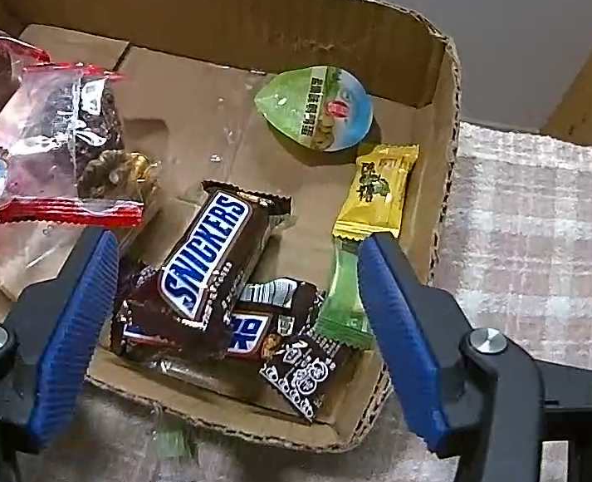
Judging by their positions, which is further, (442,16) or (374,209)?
(442,16)

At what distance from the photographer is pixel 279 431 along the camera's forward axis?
0.501 feet

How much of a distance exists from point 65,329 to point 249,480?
144mm

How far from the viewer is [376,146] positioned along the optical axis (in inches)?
9.02

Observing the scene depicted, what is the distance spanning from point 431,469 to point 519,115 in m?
0.849

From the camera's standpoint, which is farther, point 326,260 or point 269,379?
point 326,260

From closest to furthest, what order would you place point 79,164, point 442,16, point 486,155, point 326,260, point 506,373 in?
point 506,373, point 79,164, point 326,260, point 486,155, point 442,16

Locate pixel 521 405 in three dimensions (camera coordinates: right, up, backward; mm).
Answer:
(35, -28, -73)

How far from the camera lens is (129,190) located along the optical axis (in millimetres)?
186

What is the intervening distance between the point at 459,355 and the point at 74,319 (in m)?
0.069

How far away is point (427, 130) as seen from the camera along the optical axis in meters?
0.221

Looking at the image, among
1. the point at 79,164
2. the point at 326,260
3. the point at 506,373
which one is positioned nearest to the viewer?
the point at 506,373

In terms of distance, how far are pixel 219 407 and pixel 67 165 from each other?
0.102 meters

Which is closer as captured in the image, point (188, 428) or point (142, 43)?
point (188, 428)

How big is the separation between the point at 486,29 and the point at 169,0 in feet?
2.068

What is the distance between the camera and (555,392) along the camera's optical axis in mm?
80

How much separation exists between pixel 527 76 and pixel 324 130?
0.724 metres

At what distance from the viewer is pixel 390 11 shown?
191 millimetres

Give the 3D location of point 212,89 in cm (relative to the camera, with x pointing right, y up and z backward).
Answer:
(-4.2, 7.6, -24.7)

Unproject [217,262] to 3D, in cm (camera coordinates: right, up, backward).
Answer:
(-2.7, -0.8, -17.7)

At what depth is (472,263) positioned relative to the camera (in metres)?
0.224

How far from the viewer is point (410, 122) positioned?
236 mm

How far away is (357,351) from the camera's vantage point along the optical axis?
20.1cm
